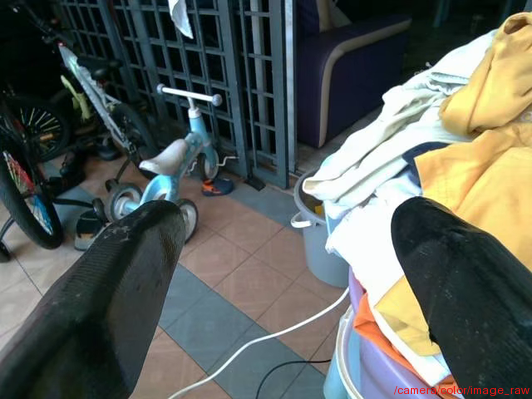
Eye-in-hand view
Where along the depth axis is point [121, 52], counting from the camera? about 159.1 cm
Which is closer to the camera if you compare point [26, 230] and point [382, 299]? point [382, 299]
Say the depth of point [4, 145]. about 114.0 cm
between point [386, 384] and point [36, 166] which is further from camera point [36, 166]
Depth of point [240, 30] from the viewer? about 116.6 cm
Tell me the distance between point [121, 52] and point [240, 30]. about 74.6 cm
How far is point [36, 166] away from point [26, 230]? about 30.8 cm
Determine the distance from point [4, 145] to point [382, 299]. about 134.9 cm
